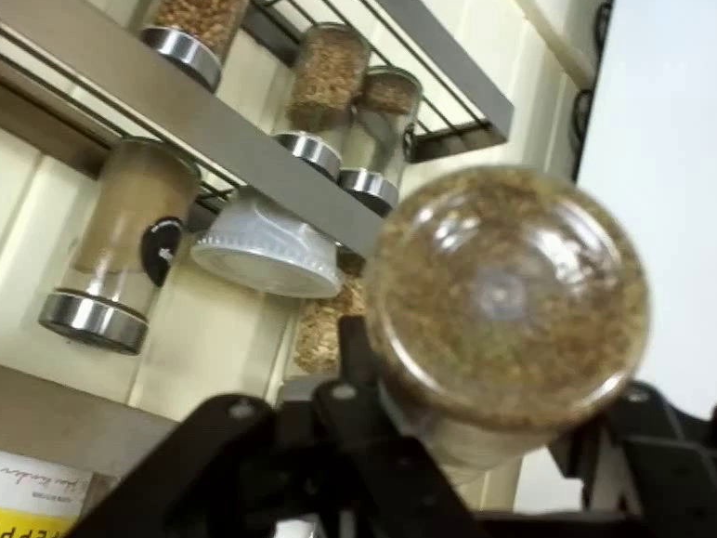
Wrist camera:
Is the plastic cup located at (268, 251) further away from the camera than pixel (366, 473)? Yep.
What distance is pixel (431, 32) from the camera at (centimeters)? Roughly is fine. 38 cm.
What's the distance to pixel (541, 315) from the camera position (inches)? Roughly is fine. 4 in.
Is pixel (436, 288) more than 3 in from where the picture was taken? Yep.
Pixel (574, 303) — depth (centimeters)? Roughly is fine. 11 cm.
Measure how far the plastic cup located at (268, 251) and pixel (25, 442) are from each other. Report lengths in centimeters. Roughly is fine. 12 cm.
